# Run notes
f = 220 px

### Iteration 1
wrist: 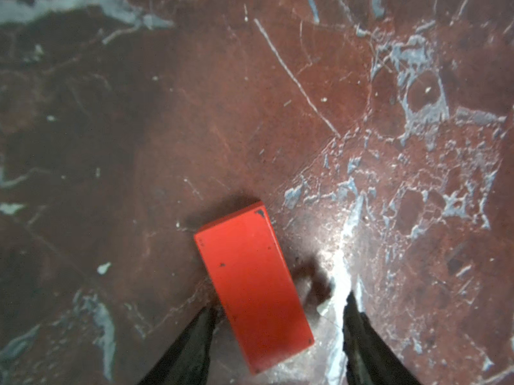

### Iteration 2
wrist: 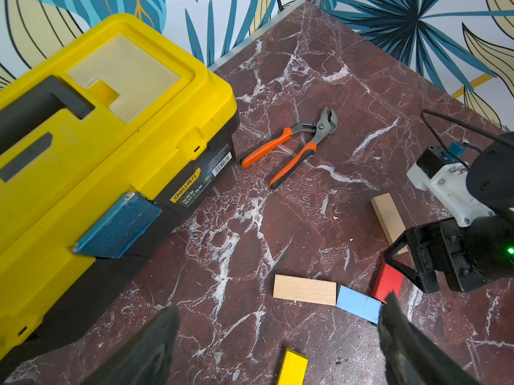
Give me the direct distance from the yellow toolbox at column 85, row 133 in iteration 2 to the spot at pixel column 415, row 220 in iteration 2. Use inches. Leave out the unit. 17.7
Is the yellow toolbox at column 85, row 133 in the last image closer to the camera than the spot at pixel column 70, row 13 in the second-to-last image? No.
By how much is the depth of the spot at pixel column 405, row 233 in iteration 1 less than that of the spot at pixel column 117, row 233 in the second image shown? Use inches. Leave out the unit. 4.6
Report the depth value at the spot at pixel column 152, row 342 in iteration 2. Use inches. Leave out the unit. 3.1
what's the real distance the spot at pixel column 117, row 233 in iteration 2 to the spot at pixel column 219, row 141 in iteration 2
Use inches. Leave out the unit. 5.6
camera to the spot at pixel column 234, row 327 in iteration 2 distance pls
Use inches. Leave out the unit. 12.3
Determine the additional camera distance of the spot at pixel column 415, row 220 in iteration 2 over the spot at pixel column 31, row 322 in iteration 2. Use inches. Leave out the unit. 5.5
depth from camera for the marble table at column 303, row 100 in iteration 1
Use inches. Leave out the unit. 3.9
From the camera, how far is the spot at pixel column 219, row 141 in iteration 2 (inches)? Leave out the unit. 10.9
